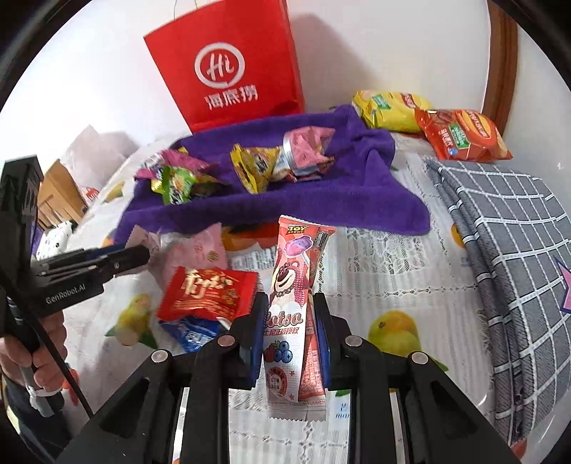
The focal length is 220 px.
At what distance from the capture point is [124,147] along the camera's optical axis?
1.613 feet

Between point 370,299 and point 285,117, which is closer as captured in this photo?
point 370,299

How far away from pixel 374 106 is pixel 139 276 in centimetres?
41.9

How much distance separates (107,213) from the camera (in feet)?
1.04

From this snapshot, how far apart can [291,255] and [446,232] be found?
176mm

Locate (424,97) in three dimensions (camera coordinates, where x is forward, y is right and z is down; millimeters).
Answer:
(344, 305, -330)

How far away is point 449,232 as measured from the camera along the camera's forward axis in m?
0.18

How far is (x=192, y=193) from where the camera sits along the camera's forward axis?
0.23m

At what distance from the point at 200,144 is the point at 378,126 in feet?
1.02

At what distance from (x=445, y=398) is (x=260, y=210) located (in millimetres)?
202

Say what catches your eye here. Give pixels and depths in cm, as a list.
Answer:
- long pink snack [289, 307]: 9.6 cm

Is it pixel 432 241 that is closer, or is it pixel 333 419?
pixel 333 419

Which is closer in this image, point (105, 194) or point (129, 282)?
point (129, 282)

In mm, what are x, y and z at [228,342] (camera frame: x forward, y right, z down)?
(73, -23, 37)

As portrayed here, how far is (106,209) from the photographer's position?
32.7 centimetres

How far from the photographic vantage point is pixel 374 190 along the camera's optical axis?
0.18 m

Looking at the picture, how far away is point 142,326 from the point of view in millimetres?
174

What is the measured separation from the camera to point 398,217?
18.8 centimetres
